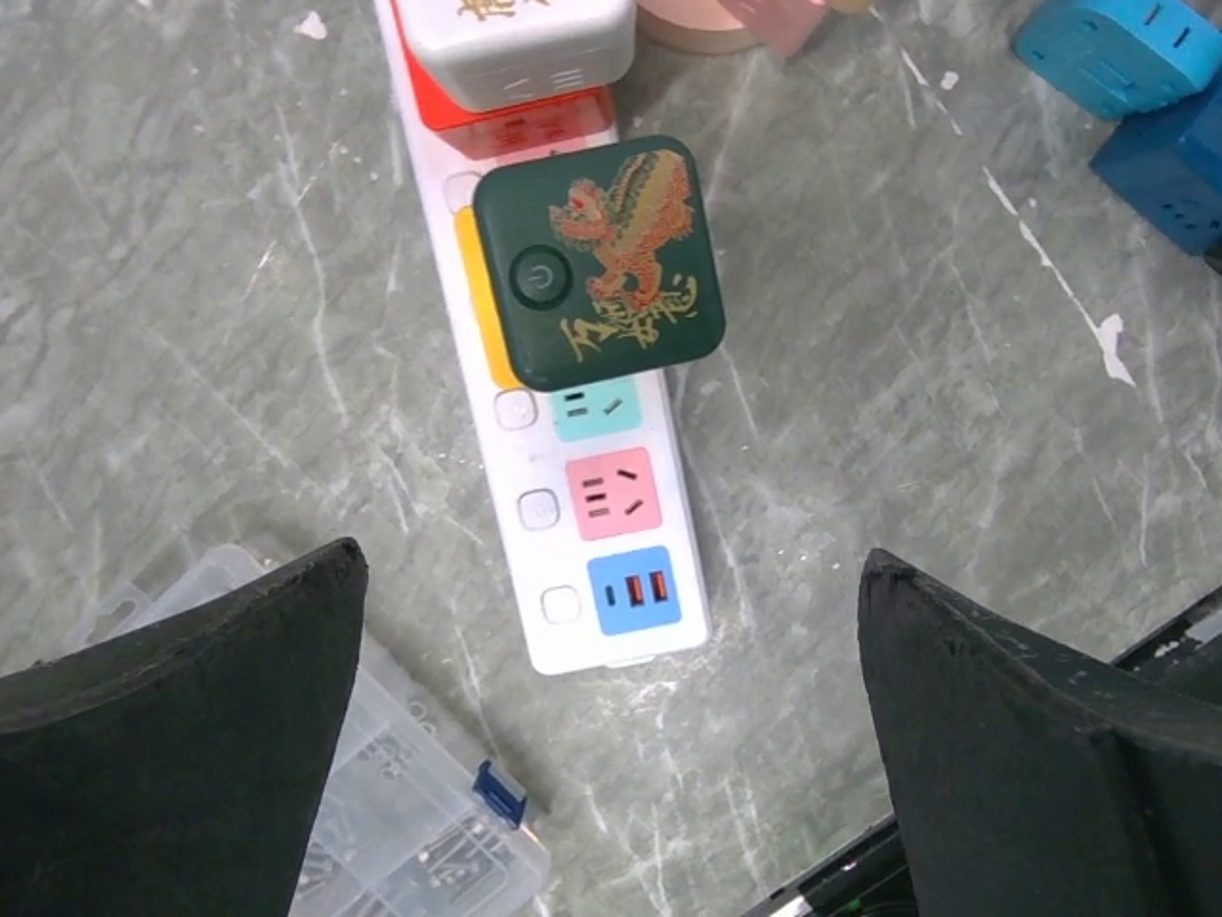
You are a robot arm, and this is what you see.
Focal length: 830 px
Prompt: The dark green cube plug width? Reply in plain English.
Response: About 5.5 centimetres.

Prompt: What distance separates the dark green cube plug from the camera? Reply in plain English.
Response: Approximately 20.3 centimetres.

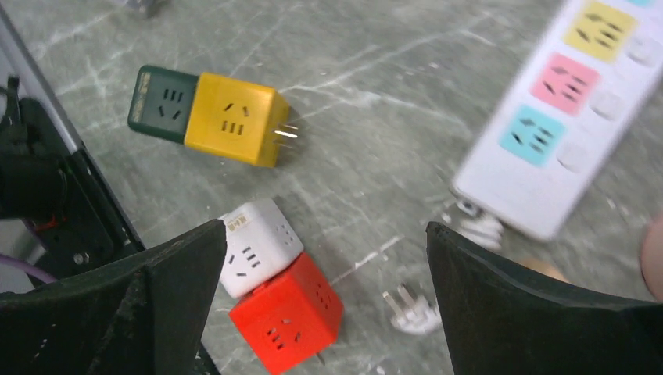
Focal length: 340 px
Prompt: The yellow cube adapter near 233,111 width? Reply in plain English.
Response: About 5.7 centimetres.

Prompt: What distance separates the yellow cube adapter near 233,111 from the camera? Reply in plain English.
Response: Approximately 25.2 centimetres.

